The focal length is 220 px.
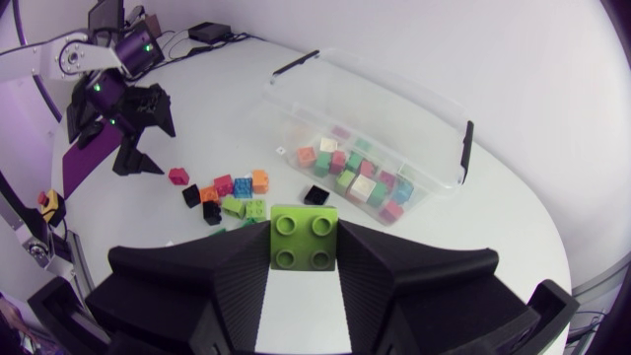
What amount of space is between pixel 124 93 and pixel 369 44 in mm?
596

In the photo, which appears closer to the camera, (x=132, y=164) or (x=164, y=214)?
(x=132, y=164)

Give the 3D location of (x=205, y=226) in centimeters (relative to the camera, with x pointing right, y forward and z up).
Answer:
(-17.2, 34.7, -10.3)

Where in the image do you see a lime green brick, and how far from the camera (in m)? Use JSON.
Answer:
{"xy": [303, 235], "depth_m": 0.097}

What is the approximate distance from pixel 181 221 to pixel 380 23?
2.140ft

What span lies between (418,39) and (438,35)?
0.06m

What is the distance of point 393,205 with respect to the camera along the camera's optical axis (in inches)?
11.72

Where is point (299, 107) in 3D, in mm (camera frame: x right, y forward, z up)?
(-9, 260, 69)

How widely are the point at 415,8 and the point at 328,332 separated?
0.68m

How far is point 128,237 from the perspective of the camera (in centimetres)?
31.6

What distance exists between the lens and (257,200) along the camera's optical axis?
1.165ft

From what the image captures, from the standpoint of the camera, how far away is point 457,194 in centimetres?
39.2

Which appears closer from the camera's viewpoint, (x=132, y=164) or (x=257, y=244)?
(x=257, y=244)

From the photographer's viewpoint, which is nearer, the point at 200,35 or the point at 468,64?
the point at 468,64

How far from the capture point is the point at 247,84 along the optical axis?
0.60 m

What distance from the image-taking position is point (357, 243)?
0.07 meters

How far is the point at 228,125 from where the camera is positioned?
0.49 metres

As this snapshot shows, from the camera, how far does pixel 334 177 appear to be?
34.6 centimetres
